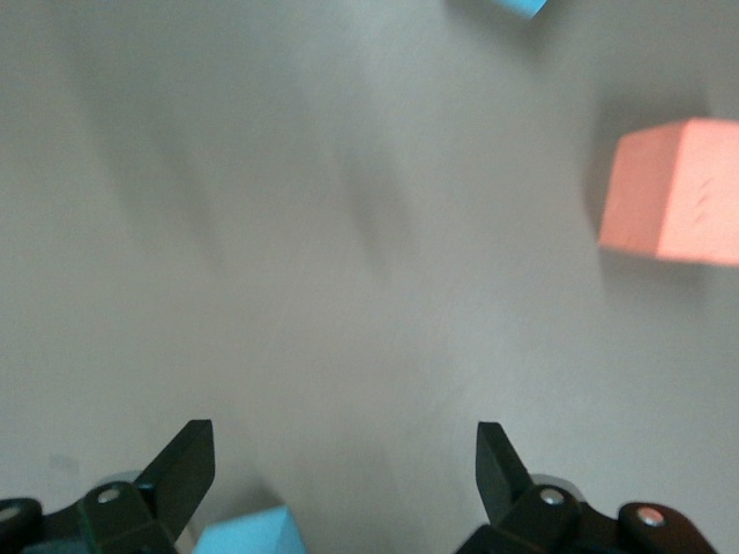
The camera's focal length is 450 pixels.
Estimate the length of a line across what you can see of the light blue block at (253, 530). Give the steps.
Real size ≈ 6.5 cm
Edges: (204, 530), (297, 530)
Apparent size = 297 - 204 = 93 px
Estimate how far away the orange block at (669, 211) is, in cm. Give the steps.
Real size ≈ 6.4 cm
Edges: (669, 125), (669, 259)
Apparent size = 259 - 125 = 134 px
Distance = focal length * real size / apparent size = 450 * 6.4 / 134 = 21.5 cm
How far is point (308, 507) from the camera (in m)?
0.300
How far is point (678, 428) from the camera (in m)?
0.286
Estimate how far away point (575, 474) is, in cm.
29.3
